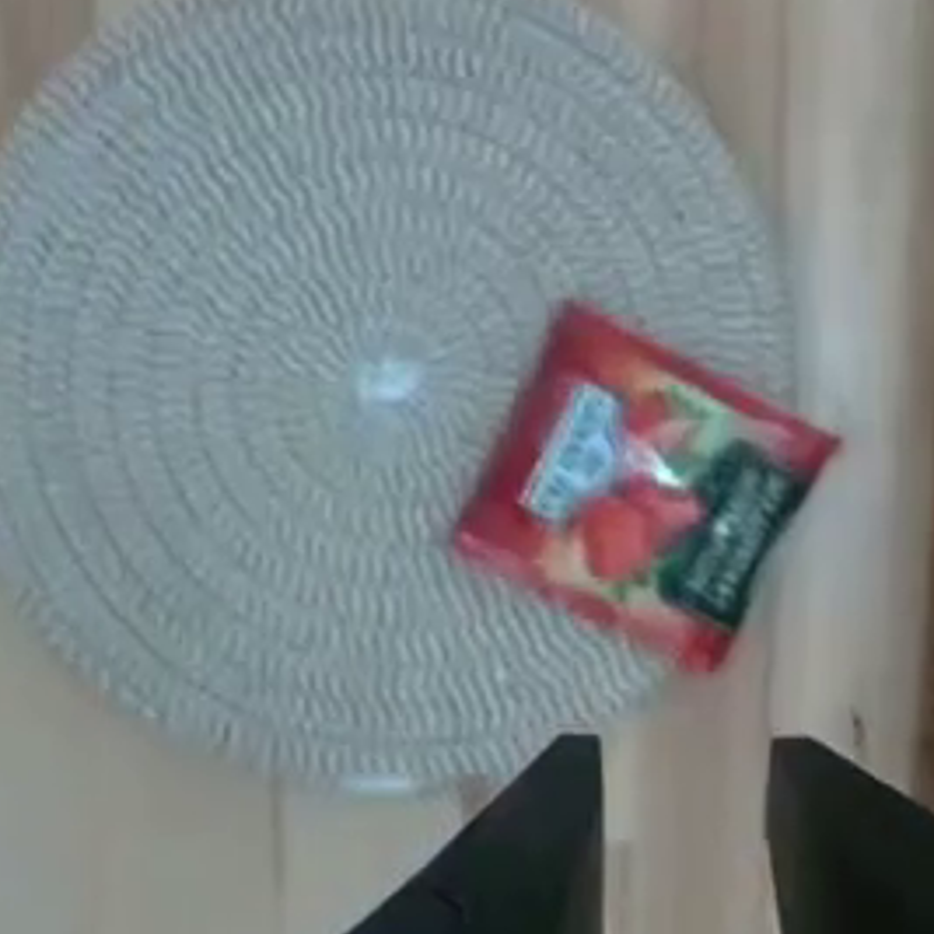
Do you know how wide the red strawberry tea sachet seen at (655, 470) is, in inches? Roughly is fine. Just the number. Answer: 3
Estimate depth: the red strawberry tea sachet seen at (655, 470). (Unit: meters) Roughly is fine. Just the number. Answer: 0.27
